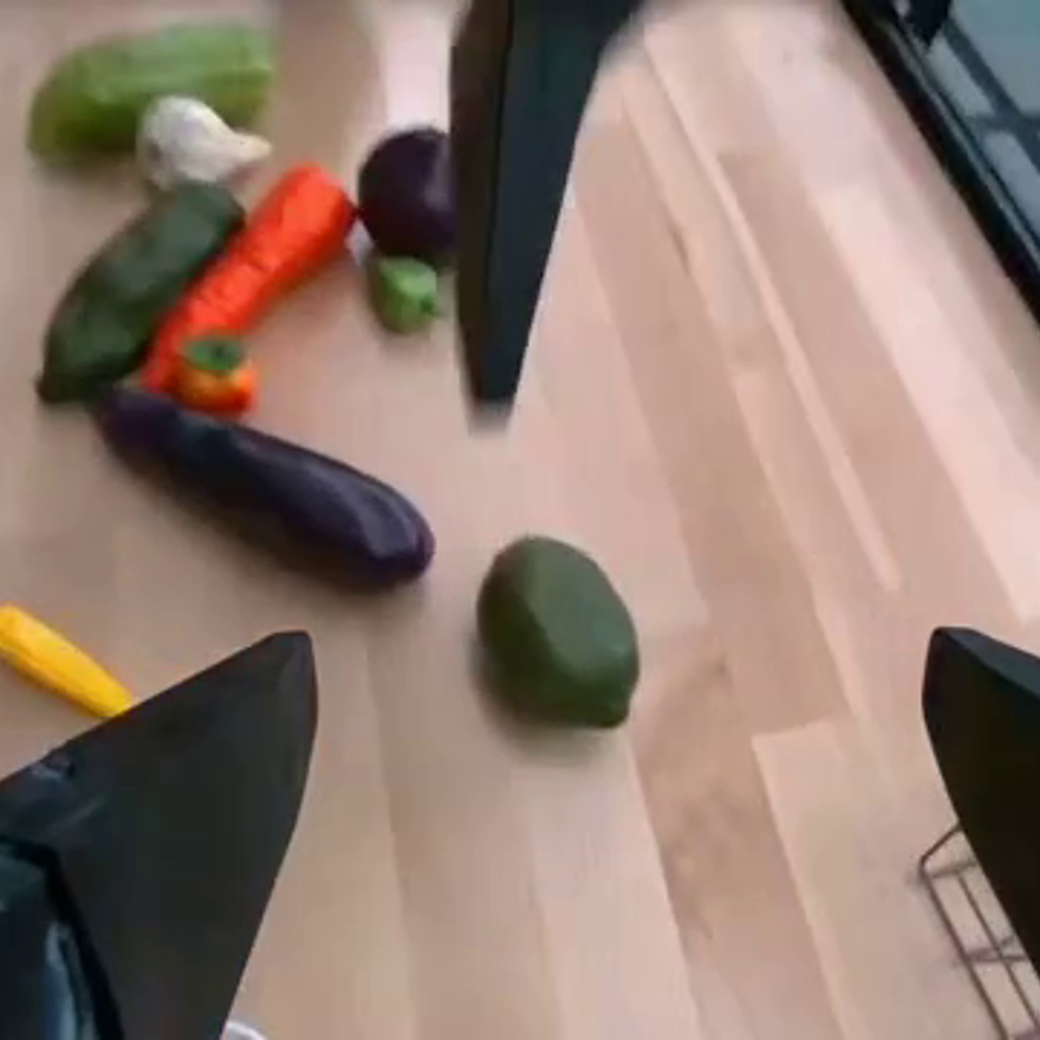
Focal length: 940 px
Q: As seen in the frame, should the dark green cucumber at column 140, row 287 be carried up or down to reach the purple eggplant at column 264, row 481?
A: Down.
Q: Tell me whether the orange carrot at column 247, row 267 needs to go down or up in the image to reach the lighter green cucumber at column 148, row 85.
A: Up.
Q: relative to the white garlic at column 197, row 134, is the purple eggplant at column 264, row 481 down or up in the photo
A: Down.
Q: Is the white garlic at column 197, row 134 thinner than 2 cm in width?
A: No.
